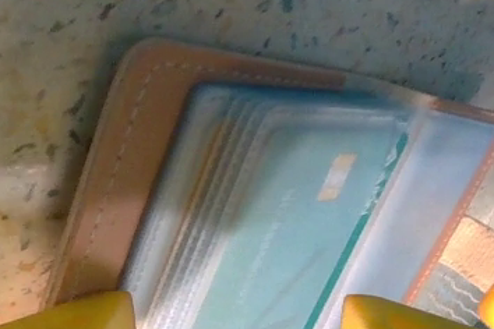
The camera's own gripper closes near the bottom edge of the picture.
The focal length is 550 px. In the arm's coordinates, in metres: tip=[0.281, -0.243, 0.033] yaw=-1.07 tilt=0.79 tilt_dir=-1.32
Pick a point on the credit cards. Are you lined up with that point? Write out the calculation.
Credit cards: at (271, 278)
Where the gripper would land if it went straight down: (197, 286)
Gap right in the picture ≈ 0.019 m
Gap up in the picture ≈ -0.014 m
Picture right, in the arm's axes = (cos(yaw), sin(yaw)) = (cos(-1.07), sin(-1.07)) = (0.480, -0.877)
Picture up, in the arm's axes = (-sin(yaw), cos(yaw)) = (0.877, 0.480)
Move = gap right · picture right + gap up · picture up = 0.019 · (0.480, -0.877) + (-0.014) · (0.877, 0.480) = (-0.003, -0.023) m
Goal = tip + move = (0.281, -0.243) + (-0.003, -0.023) = (0.278, -0.266) m
Distance to move = √((-0.003)² + (-0.023)²) = 0.023 m
Lined up (within 0.02 m)? 0.023 ≥ 0.02, so no
